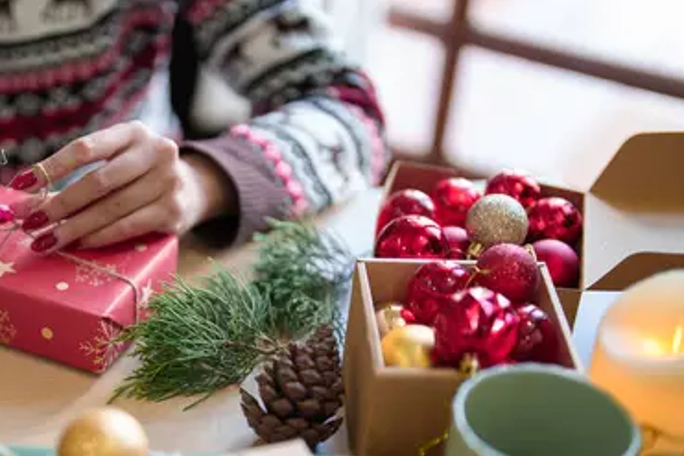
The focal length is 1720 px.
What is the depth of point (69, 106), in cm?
140.1
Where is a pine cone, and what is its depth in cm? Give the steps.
Position in the image: (299, 392)
Opposite edges: (266, 442), (334, 336)
Apparent size = √((334 − 266)² + (442 − 336)²) = 126 px
Actual size ≈ 6.9 cm
Depth = focal length × actual size ÷ apparent size = 1720 × 6.9 ÷ 126 = 94.2 cm
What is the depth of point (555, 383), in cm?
84.5
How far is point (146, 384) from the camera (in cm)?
100.4
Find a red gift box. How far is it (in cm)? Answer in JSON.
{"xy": [24, 290], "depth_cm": 102.3}
